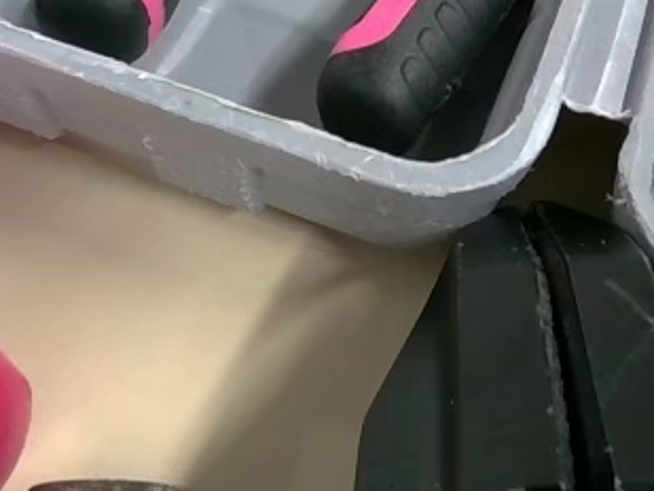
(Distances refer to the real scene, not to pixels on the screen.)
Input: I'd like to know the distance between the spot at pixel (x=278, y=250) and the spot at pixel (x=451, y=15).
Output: My estimate is 1.4 inches.
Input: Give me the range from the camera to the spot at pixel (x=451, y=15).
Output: Roughly 3.7 inches.
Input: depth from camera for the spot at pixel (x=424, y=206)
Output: Approximately 3.2 inches.
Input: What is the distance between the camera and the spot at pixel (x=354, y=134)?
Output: Approximately 3.6 inches.
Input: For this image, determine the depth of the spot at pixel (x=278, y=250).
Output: Roughly 4.3 inches.
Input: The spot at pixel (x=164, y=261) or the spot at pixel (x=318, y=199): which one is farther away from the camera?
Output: It's the spot at pixel (x=164, y=261).
